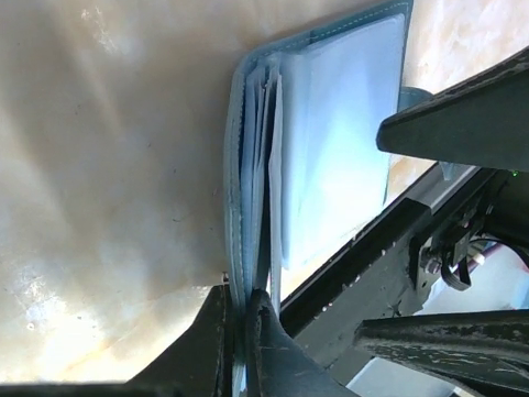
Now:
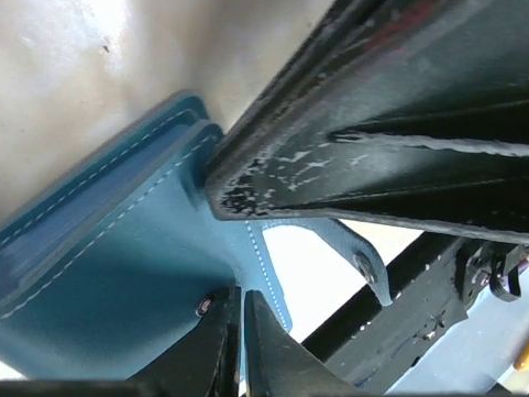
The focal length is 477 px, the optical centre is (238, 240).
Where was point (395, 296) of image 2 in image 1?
[355, 279]
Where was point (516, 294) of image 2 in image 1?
[466, 282]
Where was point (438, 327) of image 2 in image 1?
[395, 316]
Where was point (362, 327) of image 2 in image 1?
[324, 308]
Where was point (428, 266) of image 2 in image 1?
[384, 252]
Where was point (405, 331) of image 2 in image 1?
[365, 318]
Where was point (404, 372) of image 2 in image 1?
[366, 362]
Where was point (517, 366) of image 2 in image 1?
hidden
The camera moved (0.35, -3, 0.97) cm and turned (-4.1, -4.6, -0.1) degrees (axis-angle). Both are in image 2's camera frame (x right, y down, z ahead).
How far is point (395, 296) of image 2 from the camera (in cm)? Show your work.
Match in image 1: (355, 279)
Lens distortion: small
Without the rotation = (355, 279) rotated by (4.1, 4.6, 0.1) degrees = (396, 246)
Disparity in y = 246 - 296 = -50 px
Pixels from centre = 246 - 240 = 6 px
Depth = (focal length * move down - pixels from centre * move ahead) / disparity = (477 * (-3) - 6 * 0.97) / (-50) = (-1431 - 5.82) / (-50) = -1436.82 / (-50) = 28.7 cm
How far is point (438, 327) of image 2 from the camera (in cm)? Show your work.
Match in image 1: (395, 316)
Lens distortion: small
Without the rotation = (395, 316) rotated by (4.1, 4.6, 0.1) degrees = (437, 283)
Disparity in y = 283 - 327 = -44 px
Pixels from centre = 283 - 240 = 43 px
Depth = (focal length * move down - pixels from centre * move ahead) / disparity = (477 * (-3) - 43 * 0.97) / (-44) = (-1431 - 41.71) / (-44) = -1472.71 / (-44) = 33.5 cm
